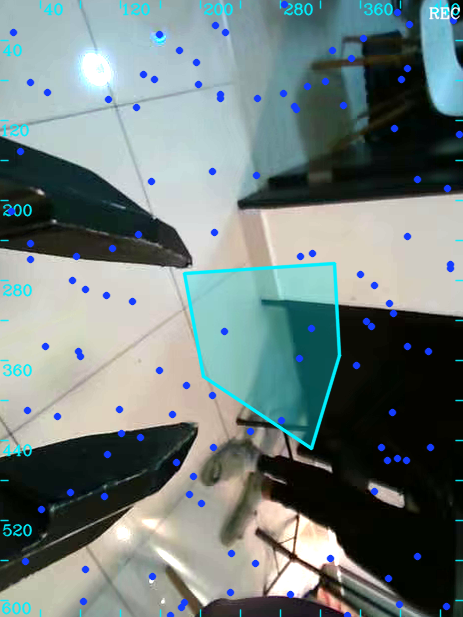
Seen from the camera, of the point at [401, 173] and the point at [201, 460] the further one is the point at [201, 460].
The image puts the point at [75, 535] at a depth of 6.9 centimeters.
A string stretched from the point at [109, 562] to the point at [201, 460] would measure 36.3 centimeters.
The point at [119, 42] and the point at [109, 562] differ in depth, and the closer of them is the point at [119, 42].
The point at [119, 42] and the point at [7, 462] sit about 106.1 centimeters from each other.
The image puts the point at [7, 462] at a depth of 7.7 centimeters.
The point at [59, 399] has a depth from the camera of 89.0 centimeters.
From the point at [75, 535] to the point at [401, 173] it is 114.6 centimeters.
